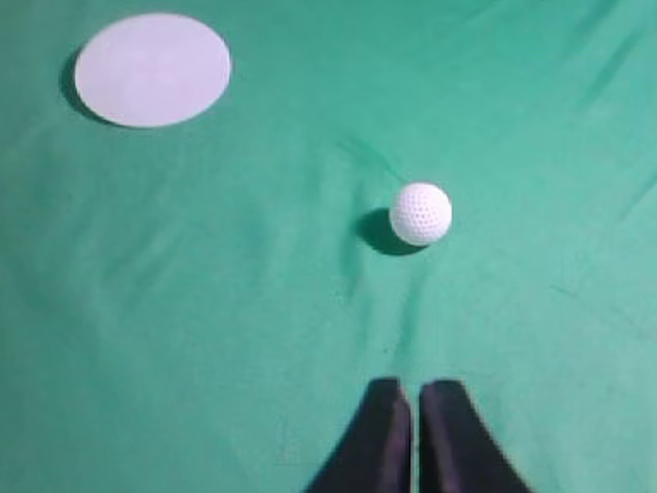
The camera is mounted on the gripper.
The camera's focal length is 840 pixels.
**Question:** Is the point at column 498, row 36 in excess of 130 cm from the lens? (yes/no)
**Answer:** No

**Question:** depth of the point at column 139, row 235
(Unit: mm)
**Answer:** About 581 mm.

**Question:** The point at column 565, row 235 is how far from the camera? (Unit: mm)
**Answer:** Estimated at 535 mm.

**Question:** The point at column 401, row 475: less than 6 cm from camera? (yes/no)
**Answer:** No

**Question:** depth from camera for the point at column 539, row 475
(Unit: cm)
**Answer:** Roughly 43.6 cm from the viewpoint.

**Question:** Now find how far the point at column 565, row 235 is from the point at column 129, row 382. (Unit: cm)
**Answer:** Estimated: 28.2 cm.

